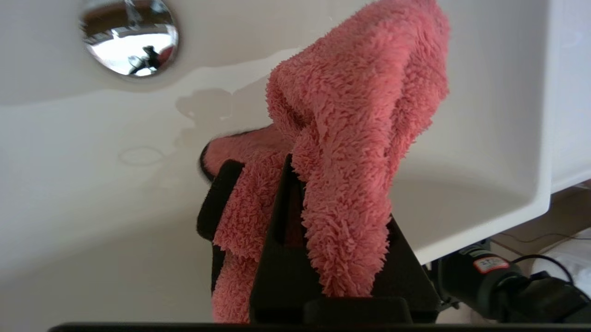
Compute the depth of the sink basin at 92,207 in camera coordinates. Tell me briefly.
Roughly 25.7 centimetres from the viewpoint.
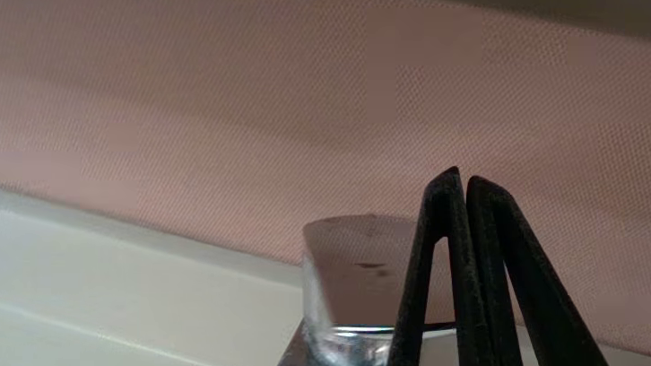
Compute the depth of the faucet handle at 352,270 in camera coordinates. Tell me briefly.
Roughly 17.1 centimetres from the viewpoint.
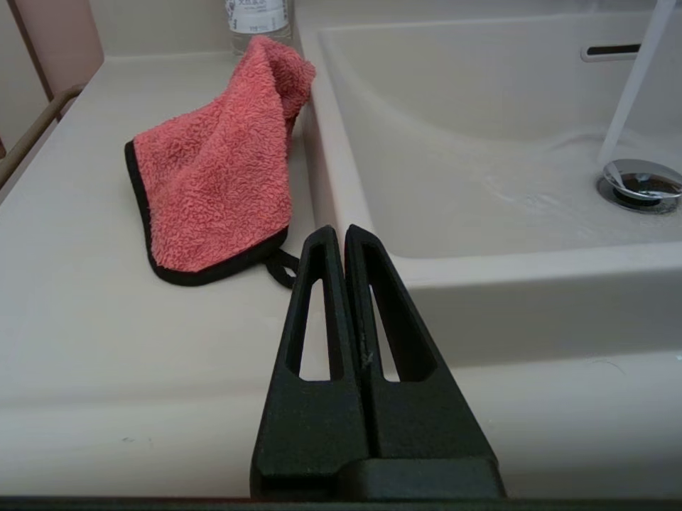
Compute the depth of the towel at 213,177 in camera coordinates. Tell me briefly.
Roughly 24.6 centimetres from the viewpoint.
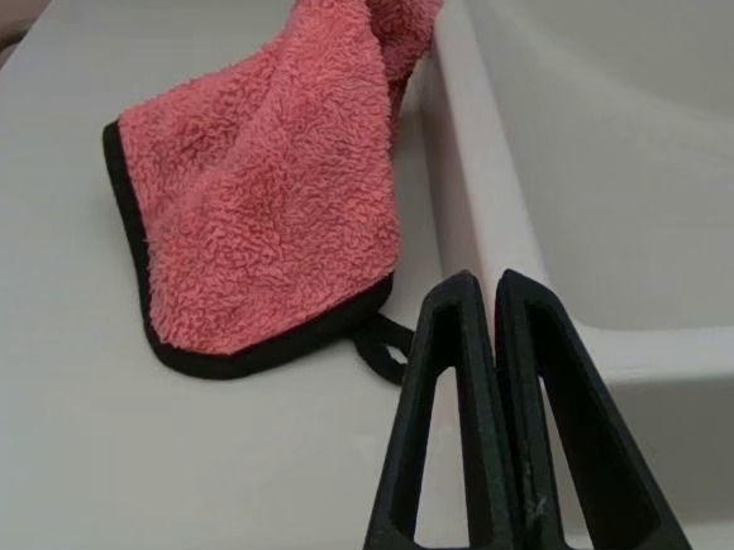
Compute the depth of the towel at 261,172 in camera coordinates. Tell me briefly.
Roughly 25.5 centimetres from the viewpoint.
